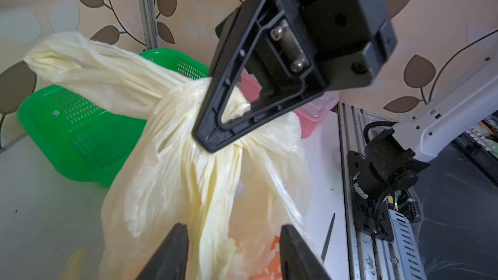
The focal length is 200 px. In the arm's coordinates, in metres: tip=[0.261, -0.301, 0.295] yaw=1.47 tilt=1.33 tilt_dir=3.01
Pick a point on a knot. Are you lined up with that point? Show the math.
Knot: at (178, 96)
Going straight down, the gripper lands: below the picture
Gap right in the picture ≈ -0.034 m
Gap up in the picture ≈ 0.050 m
Picture right, in the arm's axes = (cos(yaw), sin(yaw)) = (cos(1.47), sin(1.47)) = (0.101, 0.995)
Picture up, in the arm's axes = (-sin(yaw), cos(yaw)) = (-0.995, 0.101)
Move = gap right × picture right + gap up × picture up = -0.034 × (0.101, 0.995) + 0.050 × (-0.995, 0.101) = (-0.053, -0.029) m
Goal = tip + move = (0.261, -0.301) + (-0.053, -0.029) = (0.208, -0.330) m
Length of the move = √((-0.053)² + (-0.029)²) = 0.060 m
Lined up (within 0.02 m)? 0.060 ≥ 0.02, so no
